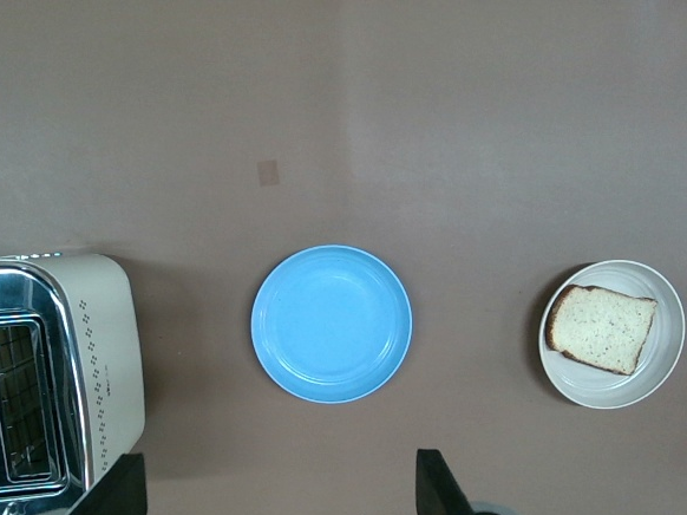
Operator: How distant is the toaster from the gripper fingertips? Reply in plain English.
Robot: The distance from the fingertips to the toaster is 31.3 centimeters.
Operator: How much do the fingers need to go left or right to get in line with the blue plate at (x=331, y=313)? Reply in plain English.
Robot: Measured left/right from the fingertips, the blue plate sits 3.2 centimeters right.
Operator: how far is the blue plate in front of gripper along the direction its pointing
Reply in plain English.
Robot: Looking down the gripper's axis, the fingertips are behind the blue plate by 41.6 centimeters.
